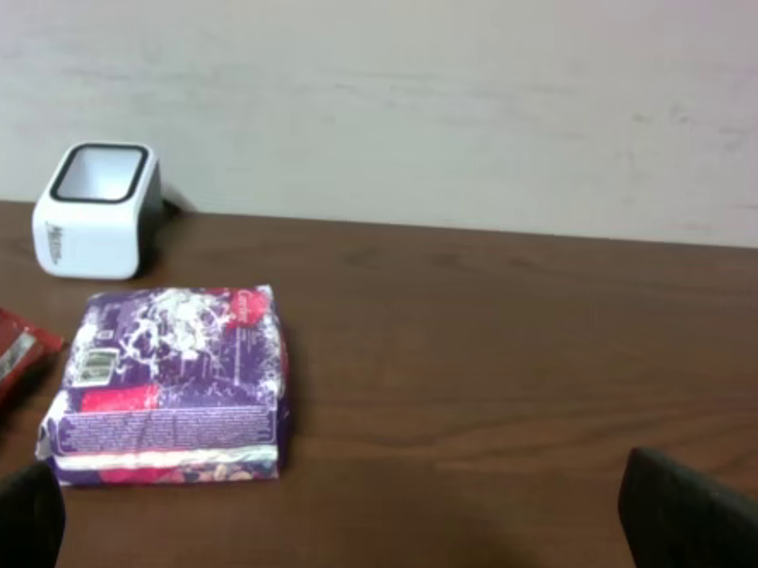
### One statement says the white barcode scanner is right of the image centre; another says it is left. Which should be rejected, the second or the first?
[1] the second [2] the first
[2] the first

### If the camera may only move in a straight line, which of the purple snack pack or the white barcode scanner is the shorter trip to bump?
[1] the white barcode scanner [2] the purple snack pack
[2] the purple snack pack

### Rejecting the object shown higher in the frame, which of the purple snack pack or the white barcode scanner would be chosen?
[1] the purple snack pack [2] the white barcode scanner
[1] the purple snack pack

